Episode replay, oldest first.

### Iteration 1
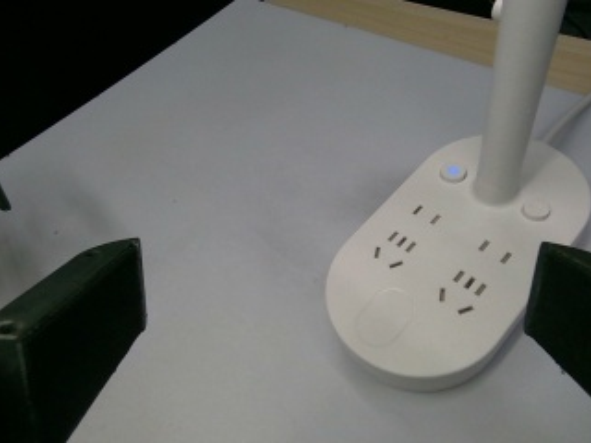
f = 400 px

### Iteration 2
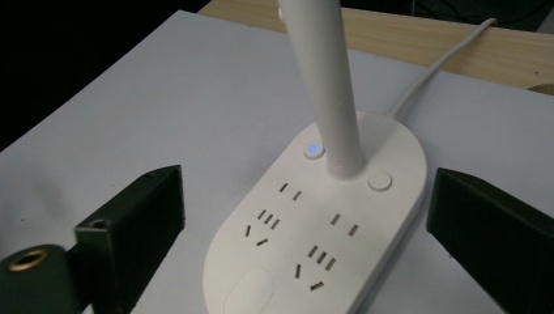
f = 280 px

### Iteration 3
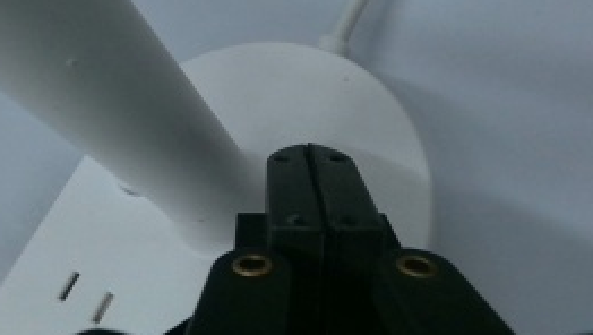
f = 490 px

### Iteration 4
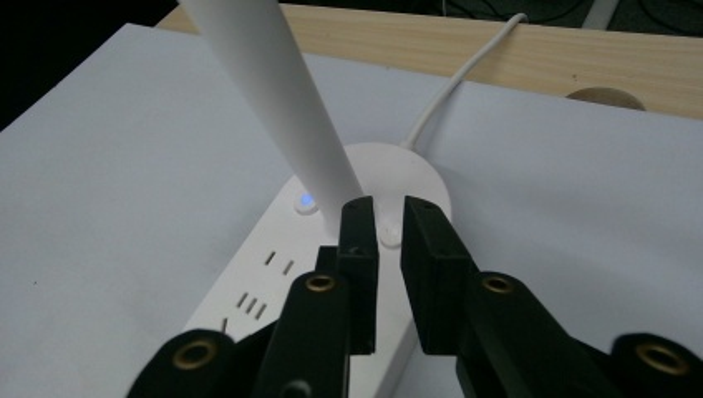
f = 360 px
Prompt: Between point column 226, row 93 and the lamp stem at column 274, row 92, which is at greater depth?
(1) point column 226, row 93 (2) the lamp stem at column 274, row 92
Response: 1

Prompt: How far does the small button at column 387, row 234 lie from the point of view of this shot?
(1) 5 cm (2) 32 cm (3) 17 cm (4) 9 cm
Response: 3

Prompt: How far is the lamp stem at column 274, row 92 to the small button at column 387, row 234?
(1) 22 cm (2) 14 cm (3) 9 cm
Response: 3

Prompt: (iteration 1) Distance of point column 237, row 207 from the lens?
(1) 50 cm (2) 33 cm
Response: 2

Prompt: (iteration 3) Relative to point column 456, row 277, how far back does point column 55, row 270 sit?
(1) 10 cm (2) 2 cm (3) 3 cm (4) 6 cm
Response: 4

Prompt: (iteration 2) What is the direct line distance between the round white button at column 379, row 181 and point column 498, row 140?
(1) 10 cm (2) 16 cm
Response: 1

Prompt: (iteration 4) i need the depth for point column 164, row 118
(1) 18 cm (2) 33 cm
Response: 2

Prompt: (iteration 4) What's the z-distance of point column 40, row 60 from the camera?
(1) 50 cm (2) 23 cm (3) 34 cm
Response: 1

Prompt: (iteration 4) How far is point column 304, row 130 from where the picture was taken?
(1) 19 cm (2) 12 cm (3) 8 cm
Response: 2

